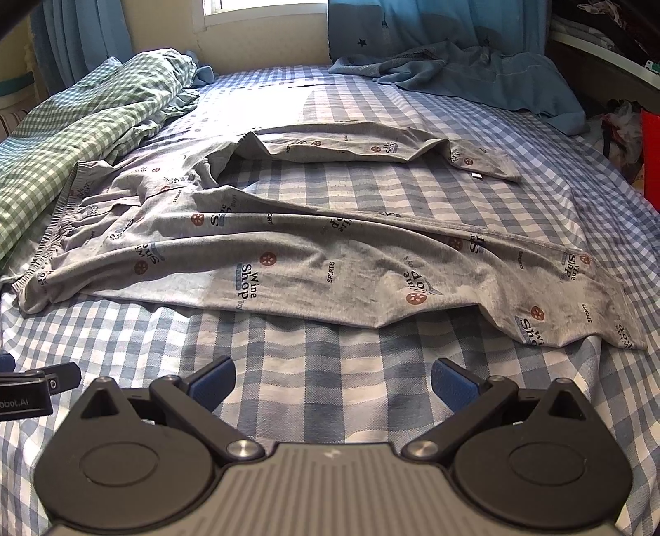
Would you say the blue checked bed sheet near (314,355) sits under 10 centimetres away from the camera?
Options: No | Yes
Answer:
No
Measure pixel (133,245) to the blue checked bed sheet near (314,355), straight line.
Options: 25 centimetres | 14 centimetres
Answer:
25 centimetres
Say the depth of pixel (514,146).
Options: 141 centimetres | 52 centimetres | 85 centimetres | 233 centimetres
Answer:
52 centimetres
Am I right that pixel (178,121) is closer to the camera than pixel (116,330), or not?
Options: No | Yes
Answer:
No
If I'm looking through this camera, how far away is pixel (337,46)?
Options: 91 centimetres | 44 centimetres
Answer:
91 centimetres
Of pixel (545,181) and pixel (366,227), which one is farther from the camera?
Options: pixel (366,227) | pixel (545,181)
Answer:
pixel (545,181)
